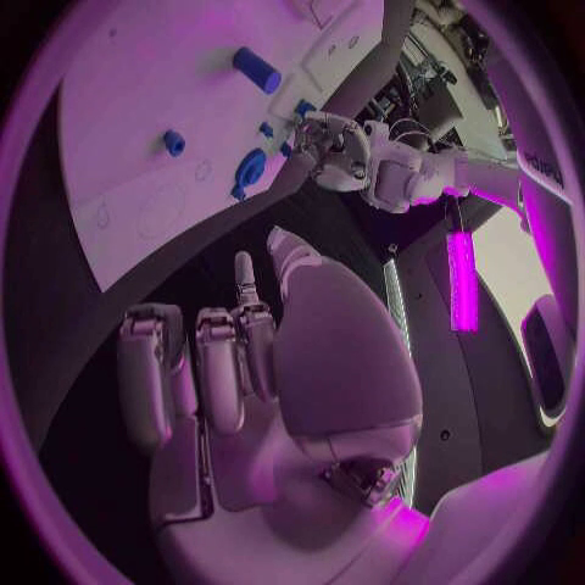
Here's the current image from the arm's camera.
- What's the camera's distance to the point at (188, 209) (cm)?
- Somewhere near 18.6 cm.
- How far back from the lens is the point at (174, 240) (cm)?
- It's about 21.8 cm away.
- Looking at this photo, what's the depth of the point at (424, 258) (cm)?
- Maybe 191.1 cm.
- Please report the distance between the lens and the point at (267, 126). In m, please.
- The camera is 0.181 m from the point at (267, 126).
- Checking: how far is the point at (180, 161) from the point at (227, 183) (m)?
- That's roughly 0.112 m.
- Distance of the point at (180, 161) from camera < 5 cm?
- Nope
